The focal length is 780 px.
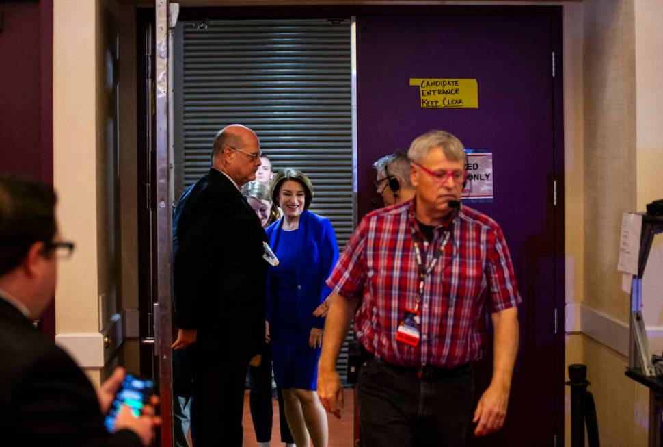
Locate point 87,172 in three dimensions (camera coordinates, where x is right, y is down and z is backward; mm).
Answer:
(-1129, -234, -3609)

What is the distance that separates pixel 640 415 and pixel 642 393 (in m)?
0.11

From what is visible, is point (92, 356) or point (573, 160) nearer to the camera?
point (92, 356)

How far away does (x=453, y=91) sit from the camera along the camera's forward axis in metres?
4.30

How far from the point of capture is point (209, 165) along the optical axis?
657 centimetres

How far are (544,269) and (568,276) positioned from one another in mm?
144

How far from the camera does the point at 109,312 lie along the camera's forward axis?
3908 millimetres

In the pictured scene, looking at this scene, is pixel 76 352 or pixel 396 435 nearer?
pixel 396 435

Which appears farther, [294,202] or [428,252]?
[294,202]

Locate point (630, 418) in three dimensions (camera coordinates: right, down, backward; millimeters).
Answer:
(1427, 930, -3717)

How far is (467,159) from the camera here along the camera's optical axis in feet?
14.1

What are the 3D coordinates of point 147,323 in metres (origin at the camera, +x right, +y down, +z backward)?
(-1.02, 0.55, -4.32)

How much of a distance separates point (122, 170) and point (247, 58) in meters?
2.50

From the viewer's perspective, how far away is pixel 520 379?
4348mm

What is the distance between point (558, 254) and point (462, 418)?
1.84 m

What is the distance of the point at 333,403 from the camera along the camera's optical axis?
9.12 feet

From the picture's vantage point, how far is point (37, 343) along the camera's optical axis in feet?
4.81

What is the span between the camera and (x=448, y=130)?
4312mm

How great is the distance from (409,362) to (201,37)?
14.8 feet

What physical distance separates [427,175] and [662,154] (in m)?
1.48

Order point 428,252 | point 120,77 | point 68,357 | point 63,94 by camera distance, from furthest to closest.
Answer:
point 120,77
point 63,94
point 428,252
point 68,357

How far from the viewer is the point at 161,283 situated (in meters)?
3.30

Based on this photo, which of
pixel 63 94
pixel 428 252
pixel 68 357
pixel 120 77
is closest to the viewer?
pixel 68 357
